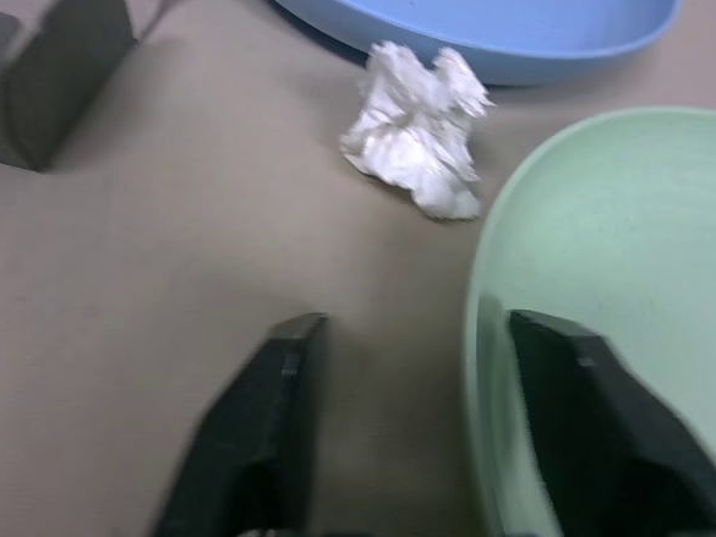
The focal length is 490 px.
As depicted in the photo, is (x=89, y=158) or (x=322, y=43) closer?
(x=89, y=158)

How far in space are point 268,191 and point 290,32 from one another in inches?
2.72

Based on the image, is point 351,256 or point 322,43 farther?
point 322,43

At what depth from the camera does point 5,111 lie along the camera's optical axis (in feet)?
0.322

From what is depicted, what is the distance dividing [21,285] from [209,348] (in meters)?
0.042

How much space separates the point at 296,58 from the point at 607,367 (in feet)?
0.427

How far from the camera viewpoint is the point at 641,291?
13.1cm

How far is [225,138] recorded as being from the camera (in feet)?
0.433

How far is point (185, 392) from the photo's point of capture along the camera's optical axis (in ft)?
0.314

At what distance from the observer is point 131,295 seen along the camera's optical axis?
10.4 centimetres

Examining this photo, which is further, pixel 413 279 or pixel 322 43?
pixel 322 43

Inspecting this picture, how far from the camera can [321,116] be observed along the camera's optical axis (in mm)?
145

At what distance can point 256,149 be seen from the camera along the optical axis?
133mm

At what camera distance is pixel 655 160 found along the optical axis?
0.141 m

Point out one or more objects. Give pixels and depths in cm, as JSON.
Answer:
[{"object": "crumpled paper", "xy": [419, 129], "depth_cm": 12.0}]

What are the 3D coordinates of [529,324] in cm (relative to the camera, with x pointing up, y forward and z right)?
(-1.1, 9.3, 3.3)

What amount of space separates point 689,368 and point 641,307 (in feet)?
0.064

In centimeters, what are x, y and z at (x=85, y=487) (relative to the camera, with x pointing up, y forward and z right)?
(-3.9, 8.4, -4.8)
